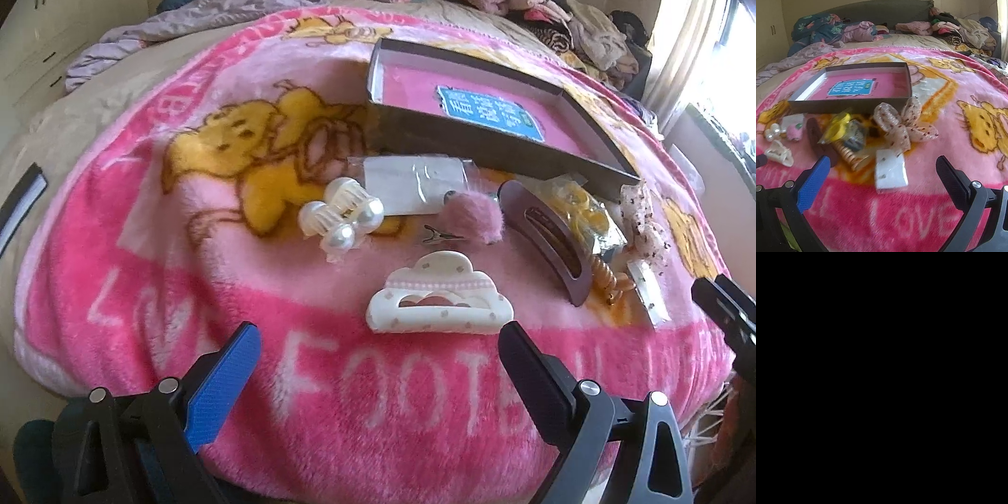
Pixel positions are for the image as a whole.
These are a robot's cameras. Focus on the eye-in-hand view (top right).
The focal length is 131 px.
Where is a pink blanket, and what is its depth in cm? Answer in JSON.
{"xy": [905, 218], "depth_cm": 12.9}
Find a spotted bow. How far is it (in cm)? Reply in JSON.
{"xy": [901, 129], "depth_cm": 18.5}
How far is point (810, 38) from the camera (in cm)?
100.7
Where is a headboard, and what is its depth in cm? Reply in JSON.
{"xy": [875, 10], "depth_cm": 145.6}
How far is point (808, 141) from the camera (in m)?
0.223
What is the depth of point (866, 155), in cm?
19.4
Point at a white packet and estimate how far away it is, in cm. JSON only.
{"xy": [890, 173], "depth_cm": 16.6}
